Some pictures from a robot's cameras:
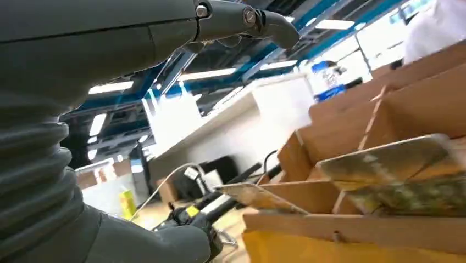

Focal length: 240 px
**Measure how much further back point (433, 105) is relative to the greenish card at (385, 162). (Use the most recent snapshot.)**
8.7 cm

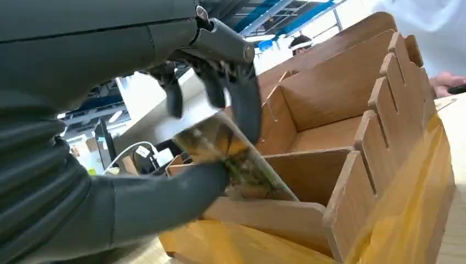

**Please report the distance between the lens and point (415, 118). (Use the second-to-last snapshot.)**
19.5 cm

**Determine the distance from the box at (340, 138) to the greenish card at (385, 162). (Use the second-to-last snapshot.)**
16.1 cm

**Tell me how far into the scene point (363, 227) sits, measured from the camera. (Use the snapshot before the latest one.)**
12.5 cm

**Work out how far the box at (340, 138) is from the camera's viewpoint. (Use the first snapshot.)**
25.0 cm

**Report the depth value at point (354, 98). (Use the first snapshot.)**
25.3 cm

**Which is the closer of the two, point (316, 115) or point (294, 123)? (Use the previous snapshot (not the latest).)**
point (316, 115)

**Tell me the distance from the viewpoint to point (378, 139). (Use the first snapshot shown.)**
18.2 cm

